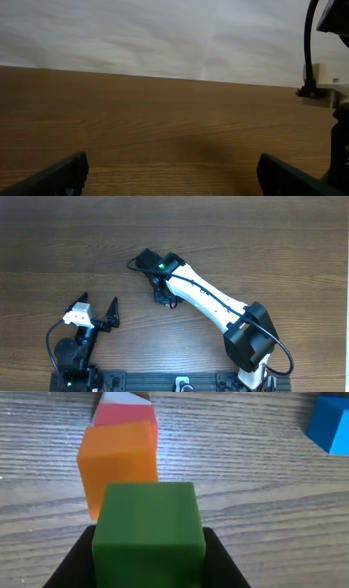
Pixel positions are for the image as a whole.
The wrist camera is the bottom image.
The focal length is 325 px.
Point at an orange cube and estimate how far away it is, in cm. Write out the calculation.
Pixel: (119, 465)
Edges: (80, 474), (156, 465)
Apparent size = sqrt((156 - 80)**2 + (474 - 465)**2) = 77 px
Real size ~ 2.5 cm
Depth = focal length * real size / apparent size = 325 * 2.5 / 77 = 10.6 cm
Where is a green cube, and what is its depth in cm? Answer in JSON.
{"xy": [145, 529], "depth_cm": 8.0}
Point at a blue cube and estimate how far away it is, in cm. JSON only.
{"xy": [348, 425], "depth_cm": 16.6}
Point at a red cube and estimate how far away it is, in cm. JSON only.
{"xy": [129, 417], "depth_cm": 13.8}
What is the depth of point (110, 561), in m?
0.078
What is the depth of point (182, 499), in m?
0.090
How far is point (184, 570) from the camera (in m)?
0.079
